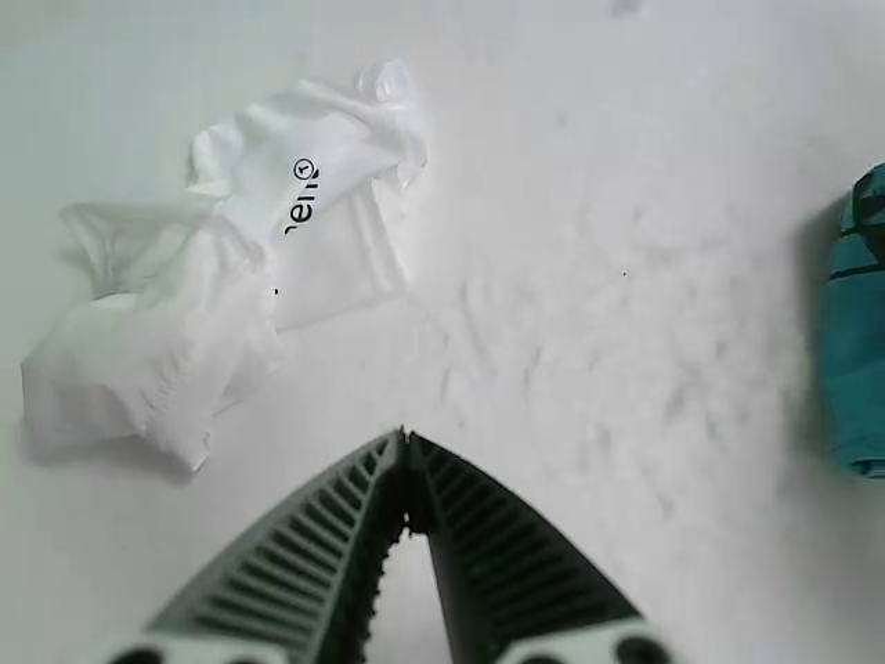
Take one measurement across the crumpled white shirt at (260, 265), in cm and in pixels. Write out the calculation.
True size: about 22.6 cm
Edge pixels: (24, 399), (417, 178)
Size in pixels = sqrt((417 - 24)^2 + (399 - 178)^2) = 451 px
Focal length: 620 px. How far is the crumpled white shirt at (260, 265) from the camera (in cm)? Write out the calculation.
Distance = focal length * true size / size in pixels = 620 * 22.6 / 451 = 31.1 cm
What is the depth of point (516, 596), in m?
0.087
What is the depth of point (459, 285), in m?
0.329
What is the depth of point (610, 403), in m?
0.299
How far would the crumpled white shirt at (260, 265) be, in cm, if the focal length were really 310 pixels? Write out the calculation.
Distance = focal length * true size / size in pixels = 310 * 22.6 / 451 = 15.5 cm
